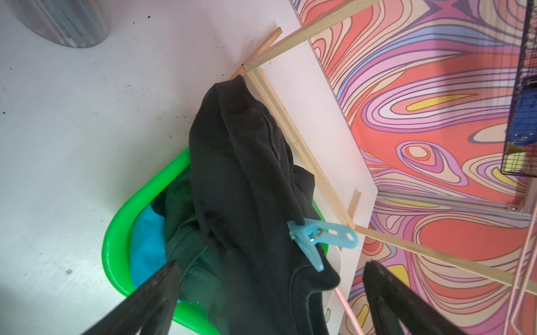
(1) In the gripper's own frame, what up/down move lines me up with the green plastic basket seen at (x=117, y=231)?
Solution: 0.049 m down
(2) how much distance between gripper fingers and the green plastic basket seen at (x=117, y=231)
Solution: approximately 0.174 m
